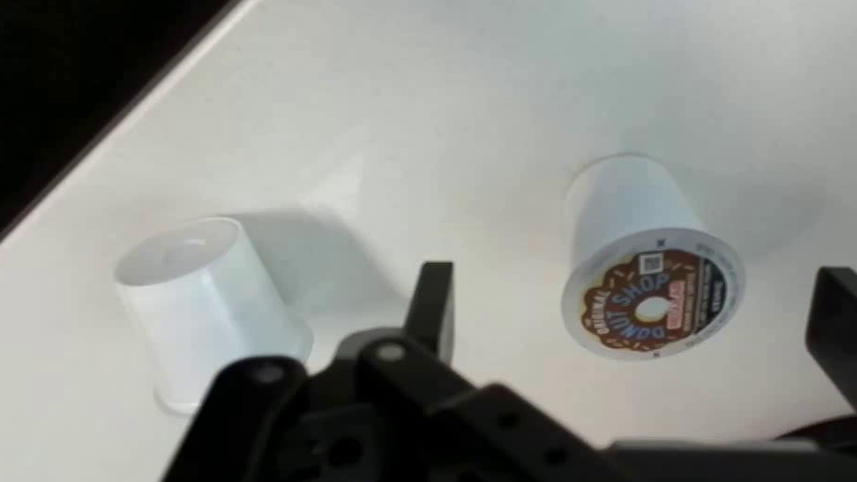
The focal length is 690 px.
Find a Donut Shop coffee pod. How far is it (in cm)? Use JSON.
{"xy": [653, 288], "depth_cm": 18.0}
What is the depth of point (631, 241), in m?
0.174
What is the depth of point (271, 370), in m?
0.107
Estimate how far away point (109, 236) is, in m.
0.221
